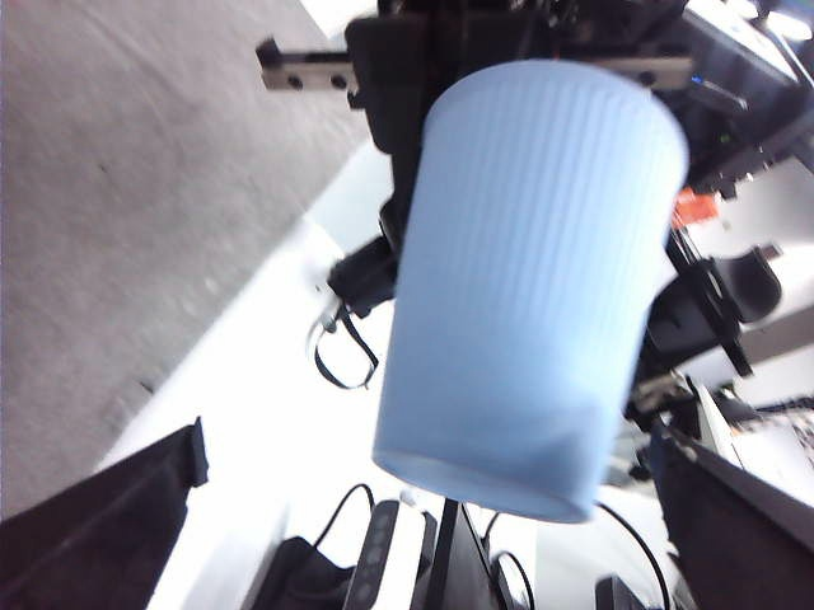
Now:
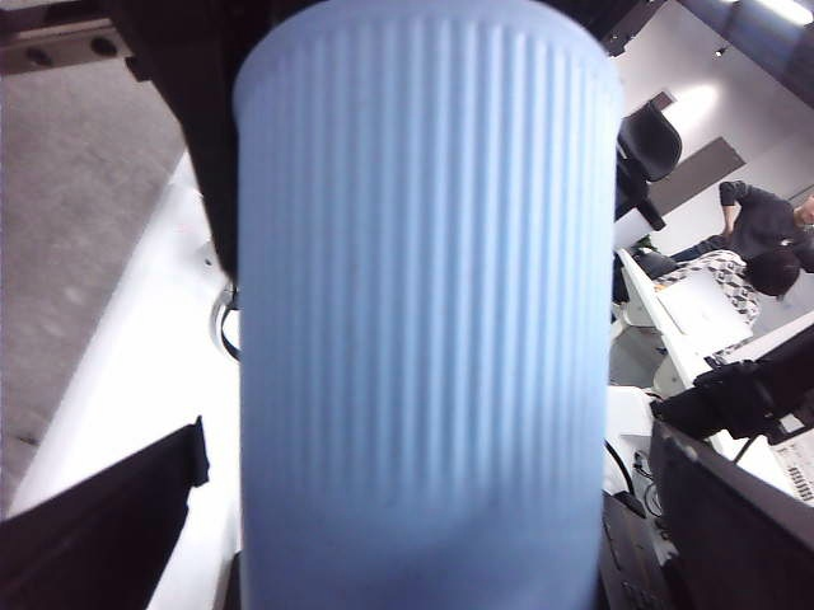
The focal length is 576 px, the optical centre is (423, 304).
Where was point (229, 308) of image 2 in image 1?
[325, 329]
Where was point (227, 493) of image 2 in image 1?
[286, 486]
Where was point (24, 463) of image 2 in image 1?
[140, 404]
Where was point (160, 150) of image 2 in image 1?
[302, 191]
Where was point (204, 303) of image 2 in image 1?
[305, 321]
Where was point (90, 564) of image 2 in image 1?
on the gripper
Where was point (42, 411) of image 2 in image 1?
[163, 367]
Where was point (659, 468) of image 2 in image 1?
on the gripper
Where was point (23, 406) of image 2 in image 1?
[152, 359]
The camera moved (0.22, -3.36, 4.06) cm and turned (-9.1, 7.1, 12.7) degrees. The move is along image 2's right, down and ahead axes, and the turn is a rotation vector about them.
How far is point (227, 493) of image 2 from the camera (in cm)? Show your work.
In image 1: (286, 486)
Lens distortion: small
Corrected for the turn = (286, 486) rotated by (9.1, -7.1, -12.7) degrees = (249, 427)
Parallax in y = 427 - 493 = -66 px
Pixels from centre = 427 - 304 = 123 px
Depth = (focal length * move down - pixels from centre * move ahead) / parallax = (576 * (-3.36) - 123 * 4.06) / (-66) = (-1935.36 - 499.38) / (-66) = -2434.74 / (-66) = 36.9 cm
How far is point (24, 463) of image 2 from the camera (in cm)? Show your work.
In image 1: (140, 404)
Lens distortion: small
Corrected for the turn = (140, 404) rotated by (9.1, -7.1, -12.7) degrees = (75, 386)
Parallax in y = 386 - 463 = -77 px
Pixels from centre = 386 - 304 = 82 px
Depth = (focal length * move down - pixels from centre * move ahead) / parallax = (576 * (-3.36) - 82 * 4.06) / (-77) = (-1935.36 - 332.92) / (-77) = -2268.28 / (-77) = 29.5 cm
